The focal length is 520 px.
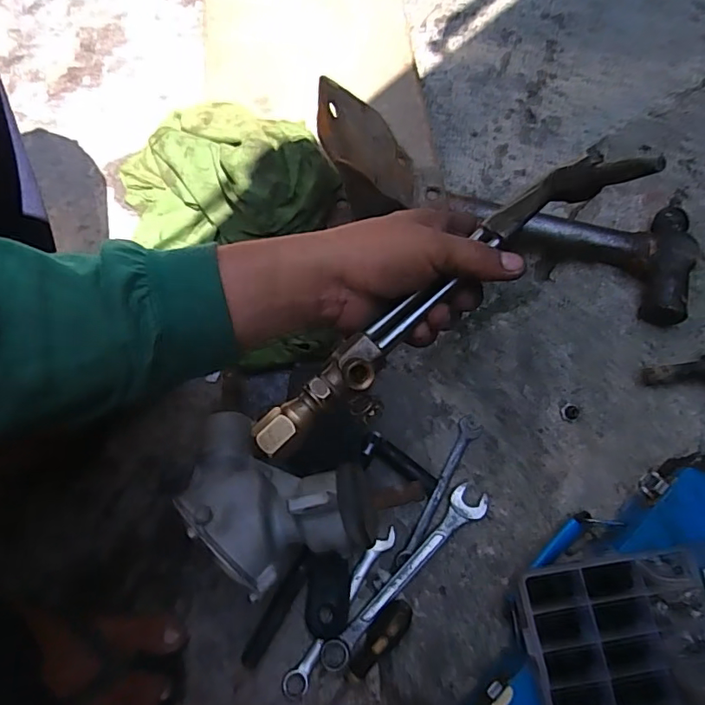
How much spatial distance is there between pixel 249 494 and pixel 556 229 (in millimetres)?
402

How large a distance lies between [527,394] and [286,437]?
0.990 ft

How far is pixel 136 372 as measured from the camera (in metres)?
0.29

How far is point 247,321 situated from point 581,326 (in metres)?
0.37

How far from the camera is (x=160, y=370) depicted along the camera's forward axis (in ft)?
0.97

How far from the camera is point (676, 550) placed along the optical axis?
0.40m

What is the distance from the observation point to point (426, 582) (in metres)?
0.48

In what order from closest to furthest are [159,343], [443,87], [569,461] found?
1. [159,343]
2. [569,461]
3. [443,87]

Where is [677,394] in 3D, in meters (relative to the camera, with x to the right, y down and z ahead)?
(0.322, 0.042, 0.515)

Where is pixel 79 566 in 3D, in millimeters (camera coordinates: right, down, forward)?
(-258, 202, 491)

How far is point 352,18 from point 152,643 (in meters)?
0.74

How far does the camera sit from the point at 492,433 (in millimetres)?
526

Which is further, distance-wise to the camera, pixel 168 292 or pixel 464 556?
pixel 464 556

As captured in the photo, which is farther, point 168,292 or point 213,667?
point 213,667

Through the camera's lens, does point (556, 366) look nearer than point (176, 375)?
No

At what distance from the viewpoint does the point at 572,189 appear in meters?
0.33

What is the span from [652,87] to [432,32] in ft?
0.97

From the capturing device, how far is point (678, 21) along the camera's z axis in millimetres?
718

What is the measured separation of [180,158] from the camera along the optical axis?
1.865 feet

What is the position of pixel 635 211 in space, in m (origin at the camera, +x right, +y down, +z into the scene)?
(0.308, -0.153, 0.567)

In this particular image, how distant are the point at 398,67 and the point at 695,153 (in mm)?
354

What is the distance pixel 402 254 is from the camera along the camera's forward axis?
11.80 inches

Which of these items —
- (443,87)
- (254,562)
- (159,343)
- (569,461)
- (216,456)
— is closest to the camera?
(159,343)
